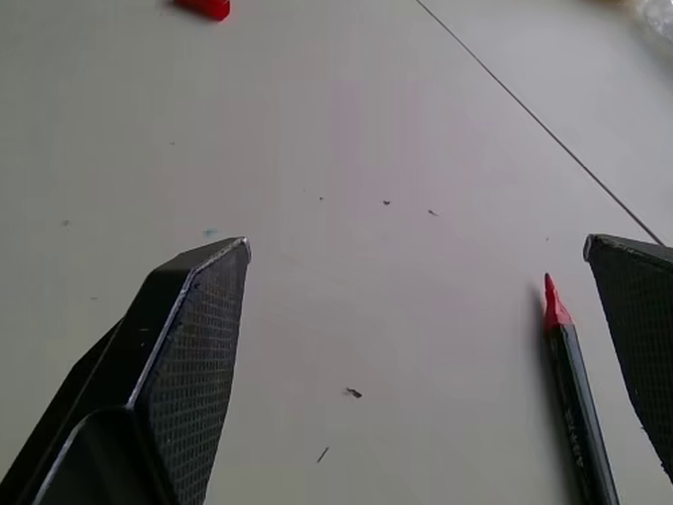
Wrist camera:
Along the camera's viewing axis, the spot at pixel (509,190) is twenty-seven centimetres out.
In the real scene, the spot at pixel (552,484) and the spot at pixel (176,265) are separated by sixteen centimetres, point to point.
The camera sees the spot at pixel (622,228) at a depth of twenty-seven centimetres.
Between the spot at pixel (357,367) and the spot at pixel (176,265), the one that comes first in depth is the spot at pixel (176,265).
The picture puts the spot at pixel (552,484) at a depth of eighteen centimetres.
